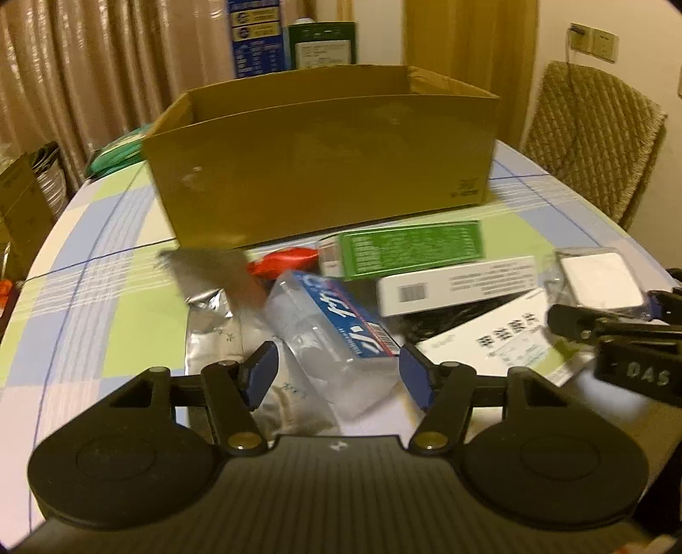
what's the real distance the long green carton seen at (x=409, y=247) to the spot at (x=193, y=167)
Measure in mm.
172 millimetres

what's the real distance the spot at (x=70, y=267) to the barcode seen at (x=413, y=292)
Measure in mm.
369 millimetres

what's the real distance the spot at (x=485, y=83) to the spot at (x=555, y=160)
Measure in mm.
311 millimetres

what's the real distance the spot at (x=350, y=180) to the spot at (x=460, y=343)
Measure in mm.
170 millimetres

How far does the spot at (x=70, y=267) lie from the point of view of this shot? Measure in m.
0.272 metres

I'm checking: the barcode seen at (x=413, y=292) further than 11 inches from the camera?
no

